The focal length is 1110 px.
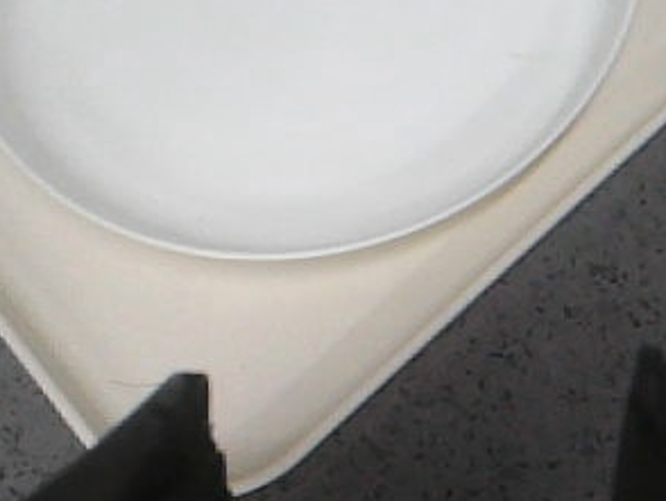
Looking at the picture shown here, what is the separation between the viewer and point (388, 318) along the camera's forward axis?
274 mm

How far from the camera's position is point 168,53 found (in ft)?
1.01

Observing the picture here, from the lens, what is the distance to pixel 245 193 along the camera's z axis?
290 millimetres

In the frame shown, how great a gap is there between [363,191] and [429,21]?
53mm

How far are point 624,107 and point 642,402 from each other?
0.18 meters

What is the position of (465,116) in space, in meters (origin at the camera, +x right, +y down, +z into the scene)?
(0.035, -0.035, 0.287)

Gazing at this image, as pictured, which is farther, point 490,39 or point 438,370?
point 490,39

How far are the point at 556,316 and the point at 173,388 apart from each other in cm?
17.4

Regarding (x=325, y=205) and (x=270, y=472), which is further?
(x=325, y=205)

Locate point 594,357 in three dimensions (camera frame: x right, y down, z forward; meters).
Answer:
(0.063, 0.026, 0.263)

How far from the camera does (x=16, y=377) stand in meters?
0.29

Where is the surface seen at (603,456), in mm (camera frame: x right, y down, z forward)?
(62, 48, 254)

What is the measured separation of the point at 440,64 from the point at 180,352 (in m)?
0.10

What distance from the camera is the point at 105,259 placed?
0.958 ft

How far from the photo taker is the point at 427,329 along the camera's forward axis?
264mm

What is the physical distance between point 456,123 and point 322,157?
1.42 inches

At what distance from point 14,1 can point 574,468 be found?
0.20m

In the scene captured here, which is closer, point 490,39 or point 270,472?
point 270,472

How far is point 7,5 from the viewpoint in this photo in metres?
0.31

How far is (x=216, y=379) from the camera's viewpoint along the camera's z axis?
0.28 metres

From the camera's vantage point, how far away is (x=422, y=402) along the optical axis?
26.7 cm
